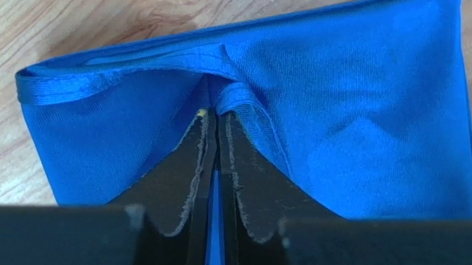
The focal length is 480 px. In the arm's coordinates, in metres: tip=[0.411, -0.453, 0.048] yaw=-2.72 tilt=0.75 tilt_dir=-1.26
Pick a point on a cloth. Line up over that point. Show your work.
Cloth: at (338, 80)
Going straight down, the gripper lands at: (209, 101)
Error right in the picture ≈ 0.048 m
Error up in the picture ≈ 0.009 m
Picture right, in the arm's axes = (cos(yaw), sin(yaw)) = (cos(-2.72), sin(-2.72)) = (-0.912, -0.409)
Picture up, in the arm's axes = (-sin(yaw), cos(yaw)) = (0.409, -0.912)
Move = error right × picture right + error up × picture up = 0.048 × (-0.912, -0.409) + 0.009 × (0.409, -0.912) = (-0.040, -0.028) m
Goal = tip + move = (0.411, -0.453) + (-0.040, -0.028) = (0.371, -0.481) m
Distance to move = √((-0.040)² + (-0.028)²) = 0.049 m
Lined up before moving (within 0.02 m)? 0.049 ≥ 0.02, so no
